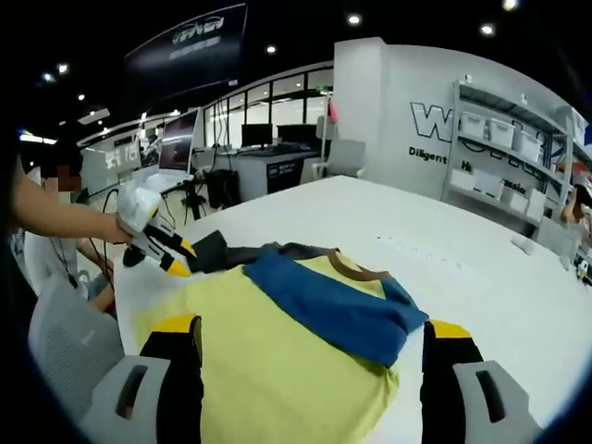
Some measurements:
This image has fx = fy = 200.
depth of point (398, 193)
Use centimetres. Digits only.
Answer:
87.6
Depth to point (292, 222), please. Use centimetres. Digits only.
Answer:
56.1
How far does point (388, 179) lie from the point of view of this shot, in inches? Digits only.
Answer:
97.1
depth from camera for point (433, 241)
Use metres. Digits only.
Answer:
0.473
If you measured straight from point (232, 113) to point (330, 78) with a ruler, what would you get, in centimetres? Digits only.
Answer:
322.5
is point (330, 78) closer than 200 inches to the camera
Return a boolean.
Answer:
true
